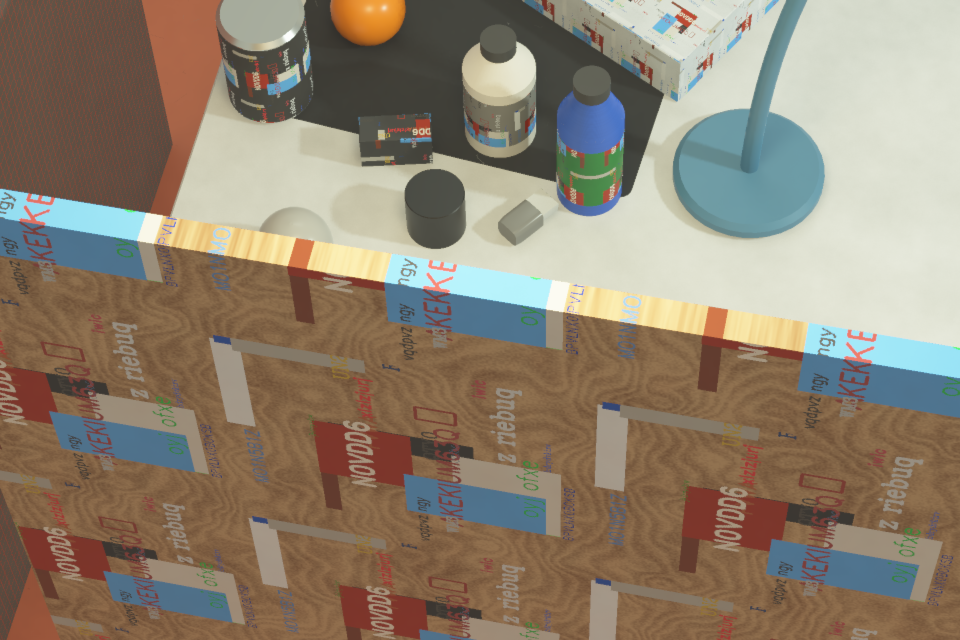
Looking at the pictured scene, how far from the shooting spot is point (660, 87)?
2.166 meters

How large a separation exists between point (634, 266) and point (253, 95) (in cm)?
35.3

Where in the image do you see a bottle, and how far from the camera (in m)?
(590, 144), 2.017 m

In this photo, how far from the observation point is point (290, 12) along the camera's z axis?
2086 millimetres

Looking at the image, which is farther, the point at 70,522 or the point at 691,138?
the point at 691,138

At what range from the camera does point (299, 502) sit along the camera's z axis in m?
1.731

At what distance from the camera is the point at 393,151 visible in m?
2.119

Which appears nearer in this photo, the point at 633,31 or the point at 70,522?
the point at 70,522

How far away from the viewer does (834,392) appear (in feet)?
4.789

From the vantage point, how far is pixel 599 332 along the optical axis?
145.8 centimetres

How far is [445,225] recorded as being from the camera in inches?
81.25

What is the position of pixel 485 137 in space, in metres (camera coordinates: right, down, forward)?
(0.005, -0.153, 2.118)

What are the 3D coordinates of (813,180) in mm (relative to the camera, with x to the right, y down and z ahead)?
(278, -116, 2098)

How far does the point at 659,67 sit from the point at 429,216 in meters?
0.251

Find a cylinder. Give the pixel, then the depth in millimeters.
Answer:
(435, 208), 2057 millimeters

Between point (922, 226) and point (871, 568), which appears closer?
point (871, 568)

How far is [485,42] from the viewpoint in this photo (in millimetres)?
2047

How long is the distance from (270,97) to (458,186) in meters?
0.187

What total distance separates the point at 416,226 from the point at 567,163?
5.31 inches
